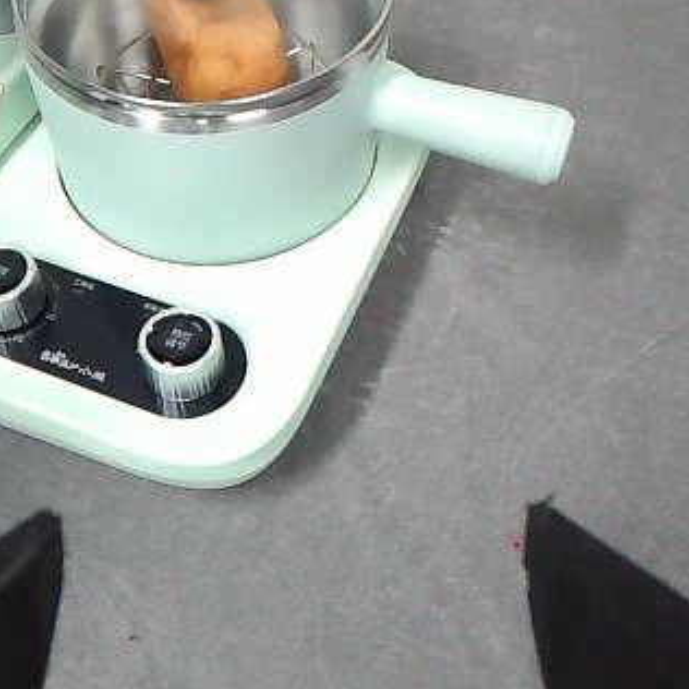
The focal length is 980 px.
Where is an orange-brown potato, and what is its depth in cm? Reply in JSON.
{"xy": [221, 44], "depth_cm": 40.1}
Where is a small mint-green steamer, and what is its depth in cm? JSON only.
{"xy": [221, 182], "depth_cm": 38.8}
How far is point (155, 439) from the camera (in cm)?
37.8
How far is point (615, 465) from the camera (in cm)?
43.1
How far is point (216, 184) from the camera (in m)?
0.389
